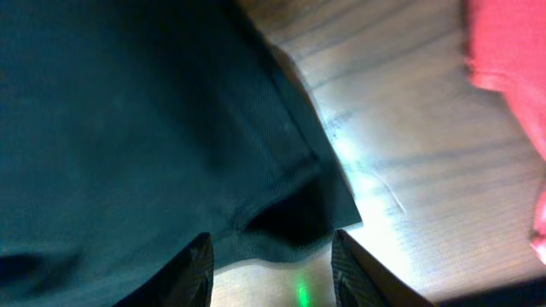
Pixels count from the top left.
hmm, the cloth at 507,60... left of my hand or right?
right

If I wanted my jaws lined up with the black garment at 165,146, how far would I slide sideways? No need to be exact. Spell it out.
five centimetres left

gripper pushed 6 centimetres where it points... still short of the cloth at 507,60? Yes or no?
no

